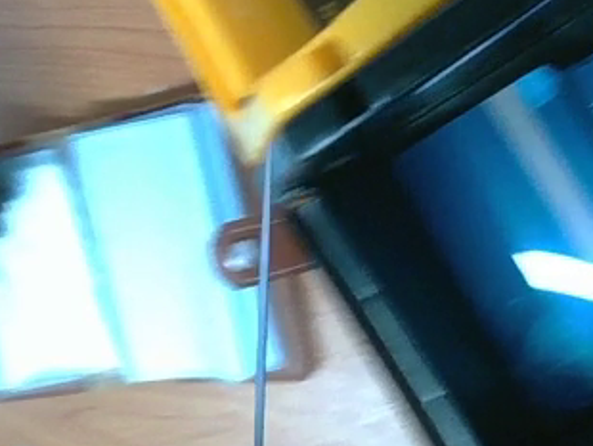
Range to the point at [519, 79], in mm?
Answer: 197 millimeters.
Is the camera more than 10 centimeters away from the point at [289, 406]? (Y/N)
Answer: Y.
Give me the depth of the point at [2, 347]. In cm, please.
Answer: 32.0 centimeters.
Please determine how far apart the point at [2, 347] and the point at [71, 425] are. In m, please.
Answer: 0.046 meters.
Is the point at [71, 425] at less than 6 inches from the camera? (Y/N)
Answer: N.
